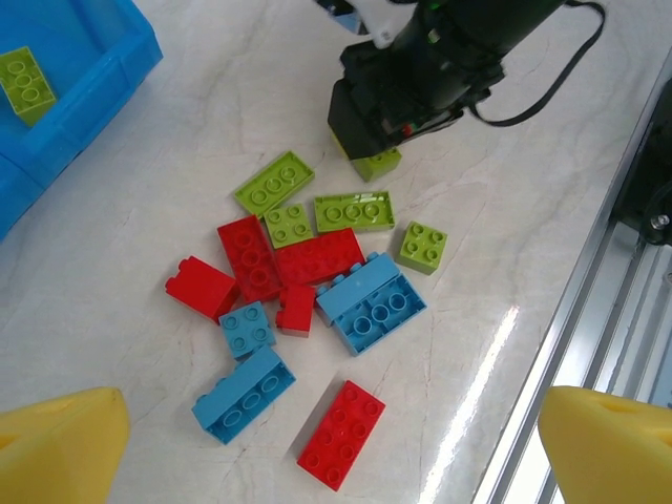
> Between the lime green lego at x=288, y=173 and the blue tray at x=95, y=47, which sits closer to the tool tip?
the lime green lego
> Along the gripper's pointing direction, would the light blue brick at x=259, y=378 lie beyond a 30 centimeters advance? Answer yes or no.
no
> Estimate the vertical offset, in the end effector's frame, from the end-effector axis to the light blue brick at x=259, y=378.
11.7 centimeters down
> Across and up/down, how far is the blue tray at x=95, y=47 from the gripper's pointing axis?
21.6 centimeters left, 7.8 centimeters up
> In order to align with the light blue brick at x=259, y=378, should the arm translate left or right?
left
